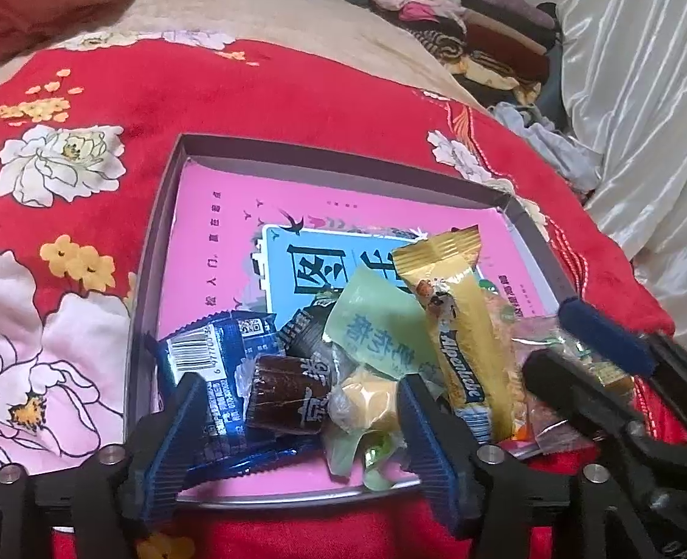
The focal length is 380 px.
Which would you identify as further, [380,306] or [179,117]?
[179,117]

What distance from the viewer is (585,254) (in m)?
0.356

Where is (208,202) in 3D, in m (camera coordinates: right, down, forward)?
(-0.086, -0.050, 0.227)

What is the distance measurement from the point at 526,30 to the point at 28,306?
202.5 cm

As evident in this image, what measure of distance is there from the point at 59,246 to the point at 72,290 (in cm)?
2.5

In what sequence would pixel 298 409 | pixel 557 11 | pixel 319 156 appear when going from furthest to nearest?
pixel 557 11, pixel 319 156, pixel 298 409

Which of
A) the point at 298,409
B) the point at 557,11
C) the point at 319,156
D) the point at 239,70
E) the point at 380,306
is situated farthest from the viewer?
the point at 557,11

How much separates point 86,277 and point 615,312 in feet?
1.423

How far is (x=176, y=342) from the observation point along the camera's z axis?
139 millimetres

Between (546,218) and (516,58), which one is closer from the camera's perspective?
(546,218)

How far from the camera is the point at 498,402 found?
14.7cm

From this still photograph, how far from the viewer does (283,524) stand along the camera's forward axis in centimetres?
12.1

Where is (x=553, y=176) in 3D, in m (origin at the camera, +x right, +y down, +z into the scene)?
(0.343, -0.164, 0.524)

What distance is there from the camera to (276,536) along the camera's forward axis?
11.7cm

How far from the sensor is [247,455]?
0.134m

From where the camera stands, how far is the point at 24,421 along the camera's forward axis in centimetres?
11.2

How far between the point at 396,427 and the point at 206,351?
0.273 ft

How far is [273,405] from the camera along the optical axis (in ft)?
0.399

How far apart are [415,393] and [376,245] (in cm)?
16.2

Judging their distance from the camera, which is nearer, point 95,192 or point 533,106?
point 95,192

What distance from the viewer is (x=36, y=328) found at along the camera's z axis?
140 millimetres

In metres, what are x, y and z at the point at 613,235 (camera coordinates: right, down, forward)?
(1.069, -0.171, 1.195)

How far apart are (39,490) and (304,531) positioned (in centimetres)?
10.0
